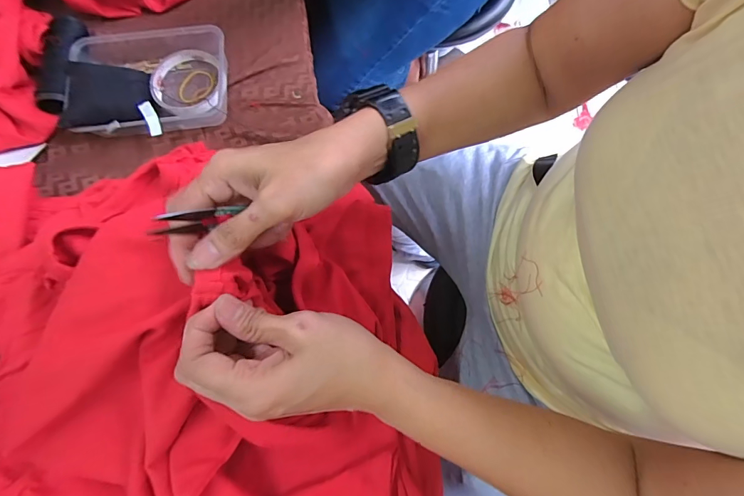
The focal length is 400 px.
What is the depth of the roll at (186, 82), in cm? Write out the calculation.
Endpoints: (149, 82), (221, 82)
True size ≈ 8.5 cm
Size in the image = 221 − 149 = 72 px
Distance = focal length × true size ÷ size in the image = 400 × 8.5 ÷ 72 = 47.2 cm
